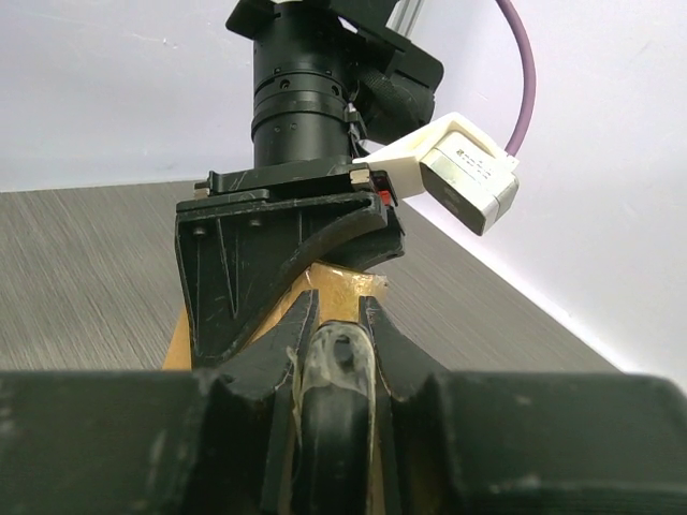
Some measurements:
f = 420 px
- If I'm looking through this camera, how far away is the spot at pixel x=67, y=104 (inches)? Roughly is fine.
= 20
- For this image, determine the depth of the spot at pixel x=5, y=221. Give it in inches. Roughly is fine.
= 17
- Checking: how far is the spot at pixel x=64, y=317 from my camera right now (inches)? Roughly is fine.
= 15
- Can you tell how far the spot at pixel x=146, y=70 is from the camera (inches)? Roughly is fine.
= 22
